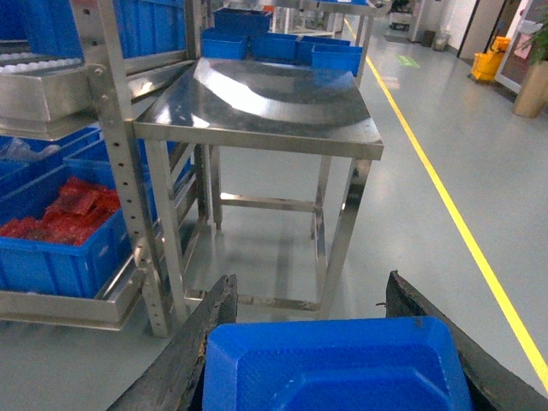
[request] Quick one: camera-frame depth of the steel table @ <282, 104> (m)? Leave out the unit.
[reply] 0.9
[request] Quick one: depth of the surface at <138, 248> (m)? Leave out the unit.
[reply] 0.9
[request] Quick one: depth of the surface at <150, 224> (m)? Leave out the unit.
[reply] 0.9
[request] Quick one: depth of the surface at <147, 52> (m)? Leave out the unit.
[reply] 1.0
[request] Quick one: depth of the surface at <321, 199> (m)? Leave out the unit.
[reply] 1.5
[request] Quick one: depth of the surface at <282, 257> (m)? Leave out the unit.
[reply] 1.6
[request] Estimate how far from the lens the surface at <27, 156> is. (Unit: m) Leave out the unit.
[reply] 1.4
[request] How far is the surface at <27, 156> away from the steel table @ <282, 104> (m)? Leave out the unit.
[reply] 1.2
